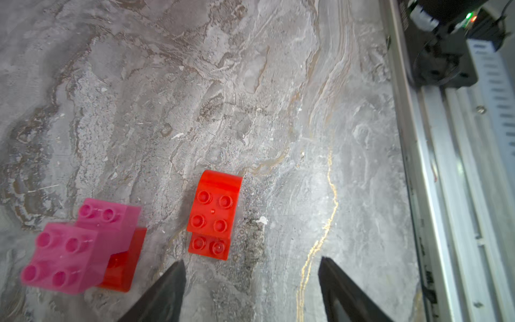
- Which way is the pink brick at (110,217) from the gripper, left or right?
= left
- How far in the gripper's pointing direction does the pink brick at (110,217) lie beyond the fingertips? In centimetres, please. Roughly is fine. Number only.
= 4
